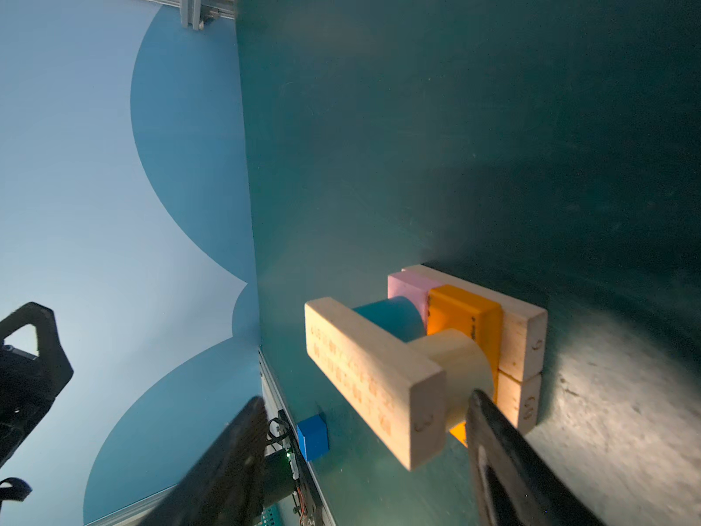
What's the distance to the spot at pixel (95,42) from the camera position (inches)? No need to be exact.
20 inches or so.
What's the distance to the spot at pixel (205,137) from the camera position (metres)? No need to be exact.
Maybe 0.60 metres.
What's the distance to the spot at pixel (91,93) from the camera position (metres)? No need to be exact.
It's 0.52 metres away.
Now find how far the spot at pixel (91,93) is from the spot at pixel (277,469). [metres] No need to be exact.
Estimated: 0.68 metres.
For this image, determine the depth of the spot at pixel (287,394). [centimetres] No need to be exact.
I'd say 56 centimetres.
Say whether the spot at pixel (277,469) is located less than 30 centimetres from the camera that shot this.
nope
